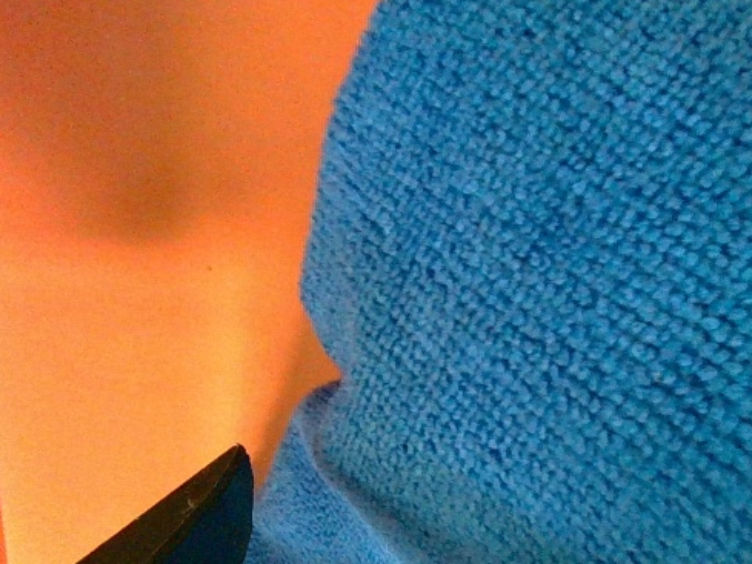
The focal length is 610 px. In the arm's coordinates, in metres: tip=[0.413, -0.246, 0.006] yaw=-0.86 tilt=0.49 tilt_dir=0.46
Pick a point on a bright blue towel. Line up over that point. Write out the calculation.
Bright blue towel: at (615, 323)
Spot straight below the gripper: (494, 467)
Error right in the picture ≈ 0.006 m
Error up in the picture ≈ 0.025 m
Picture right, in the arm's axes = (cos(yaw), sin(yaw)) = (cos(-0.86), sin(-0.86)) = (0.652, -0.758)
Picture up, in the arm's axes = (-sin(yaw), cos(yaw)) = (0.758, 0.652)
Move = error right × picture right + error up × picture up = 0.006 × (0.652, -0.758) + 0.025 × (0.758, 0.652) = (0.023, 0.012) m
Goal = tip + move = (0.413, -0.246) + (0.023, 0.012) = (0.436, -0.234) m
Length of the move = √(0.023² + 0.012²) = 0.026 m
Lined up already (within 0.02 m)? 0.026 ≥ 0.02, so no
